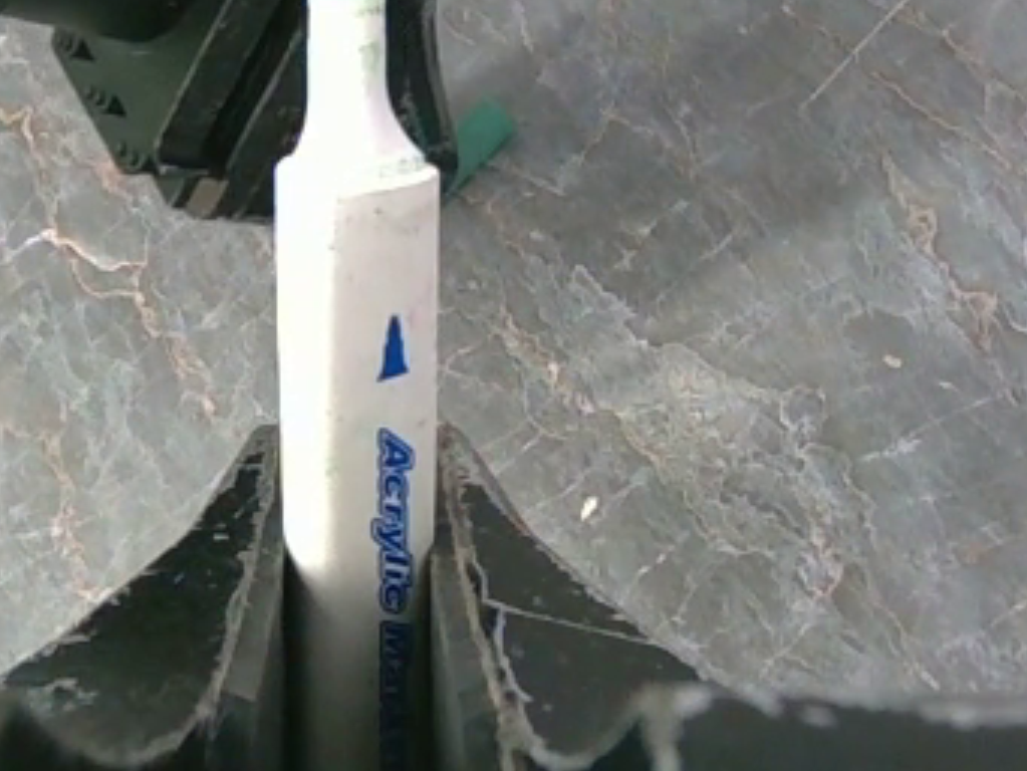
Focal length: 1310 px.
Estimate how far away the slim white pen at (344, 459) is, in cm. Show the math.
Physical size ~ 1.2 cm
Endpoints: (281, 459), (435, 459)
Apparent size = 435 - 281 = 154 px
Distance = focal length * physical size / apparent size = 1310 * 1.2 / 154 = 10.2 cm
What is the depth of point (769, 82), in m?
0.32
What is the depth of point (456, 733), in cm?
8.2
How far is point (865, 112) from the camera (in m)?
0.31
